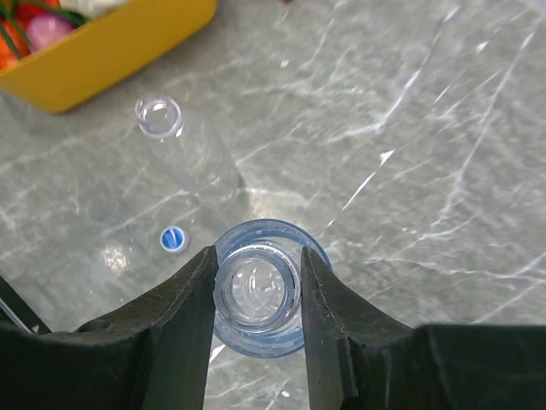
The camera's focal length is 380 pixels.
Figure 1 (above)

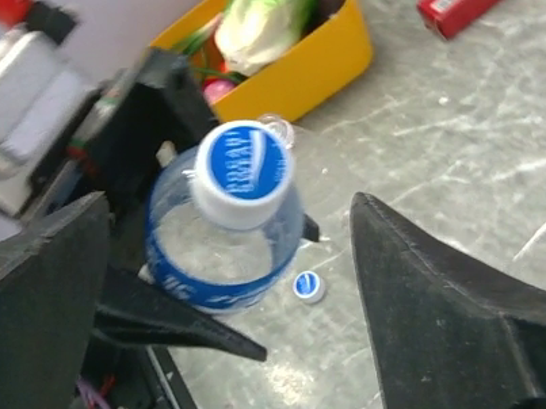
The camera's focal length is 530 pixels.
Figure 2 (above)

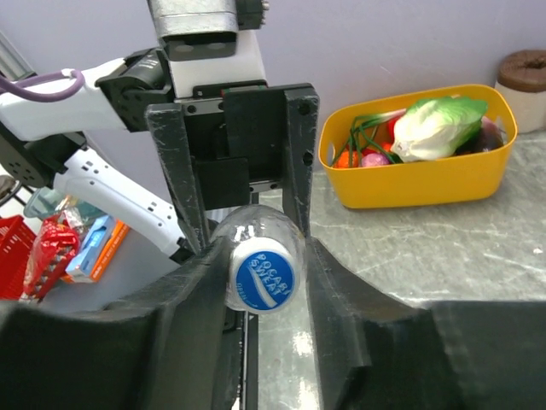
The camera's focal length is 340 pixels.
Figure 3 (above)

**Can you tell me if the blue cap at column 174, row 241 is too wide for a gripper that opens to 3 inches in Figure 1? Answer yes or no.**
no

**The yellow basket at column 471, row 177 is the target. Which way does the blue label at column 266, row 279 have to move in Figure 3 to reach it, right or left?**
right

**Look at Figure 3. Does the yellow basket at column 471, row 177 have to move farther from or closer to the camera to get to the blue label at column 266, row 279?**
closer

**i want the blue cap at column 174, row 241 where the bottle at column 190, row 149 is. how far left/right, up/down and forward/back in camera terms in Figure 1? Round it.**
right: 2 inches, up: 3 inches, back: 5 inches

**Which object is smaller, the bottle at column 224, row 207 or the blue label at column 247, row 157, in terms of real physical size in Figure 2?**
the blue label

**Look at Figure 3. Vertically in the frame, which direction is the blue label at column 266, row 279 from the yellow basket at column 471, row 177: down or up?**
down

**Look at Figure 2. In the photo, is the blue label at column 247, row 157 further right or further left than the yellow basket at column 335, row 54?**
left

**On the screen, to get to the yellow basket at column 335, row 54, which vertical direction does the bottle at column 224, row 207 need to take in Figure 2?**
up

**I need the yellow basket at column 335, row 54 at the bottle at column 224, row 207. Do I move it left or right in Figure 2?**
left

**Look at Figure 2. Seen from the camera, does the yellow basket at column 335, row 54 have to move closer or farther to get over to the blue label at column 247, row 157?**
closer

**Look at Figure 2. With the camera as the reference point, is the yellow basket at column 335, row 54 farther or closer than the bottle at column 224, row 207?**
farther

